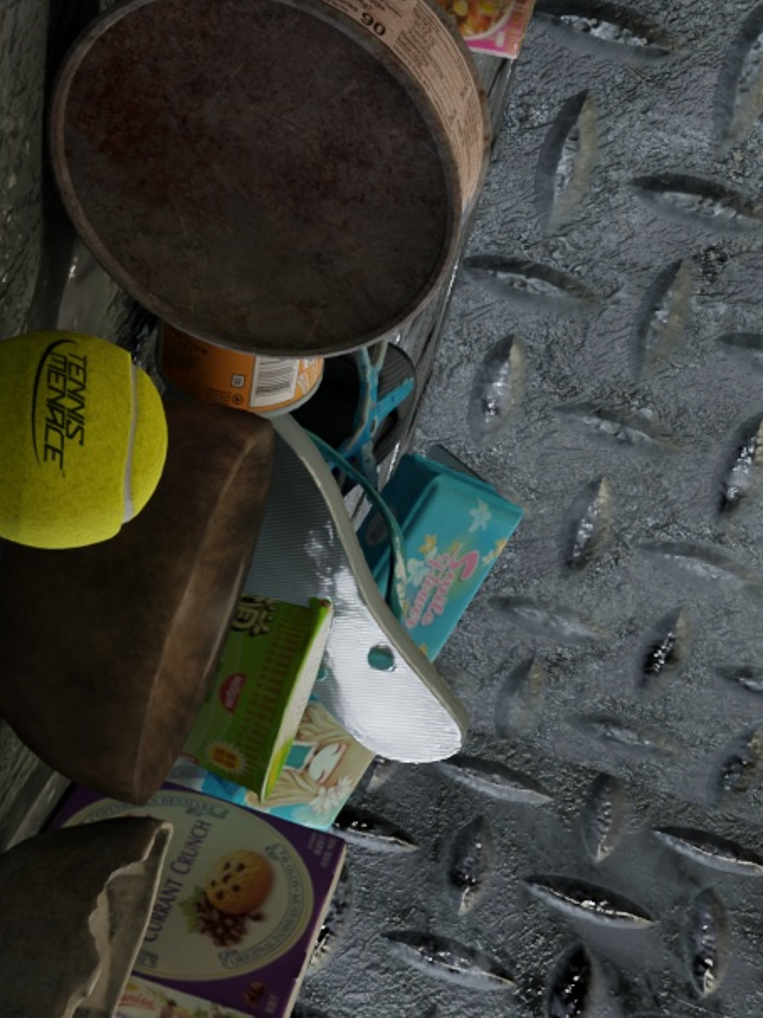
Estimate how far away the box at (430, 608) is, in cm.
90.4
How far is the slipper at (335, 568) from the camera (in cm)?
77.6
